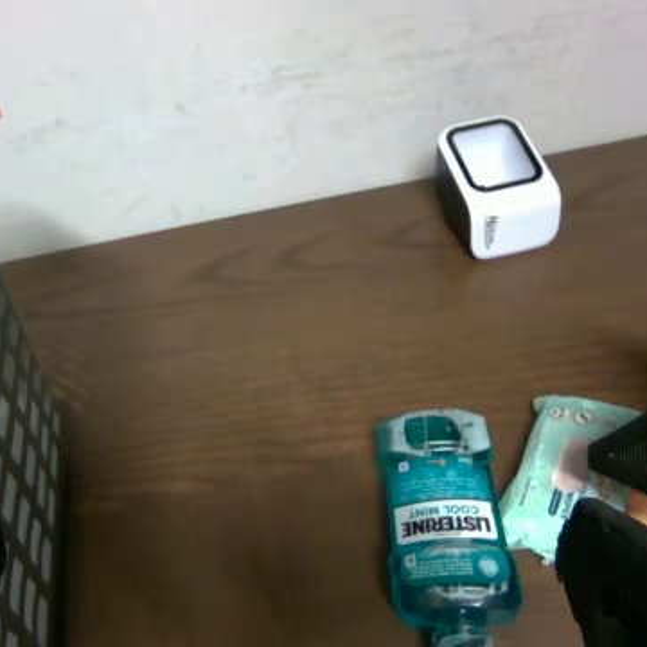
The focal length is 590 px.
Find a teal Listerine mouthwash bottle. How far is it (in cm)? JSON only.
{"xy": [457, 593], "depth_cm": 31.4}
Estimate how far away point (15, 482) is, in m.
0.315
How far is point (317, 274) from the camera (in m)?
0.581
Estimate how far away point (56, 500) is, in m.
0.385
